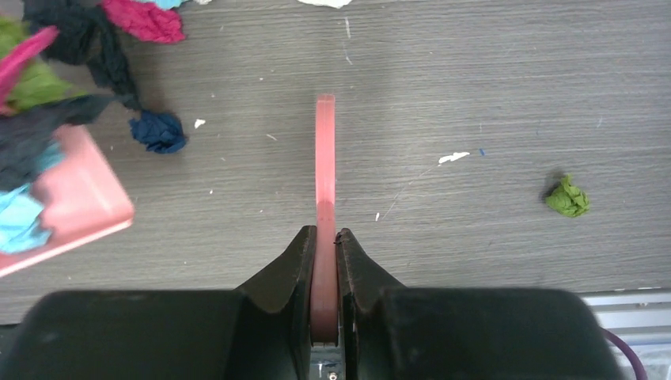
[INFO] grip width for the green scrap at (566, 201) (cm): 3
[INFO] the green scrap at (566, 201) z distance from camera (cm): 31
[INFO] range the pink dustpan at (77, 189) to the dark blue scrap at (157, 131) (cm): 9
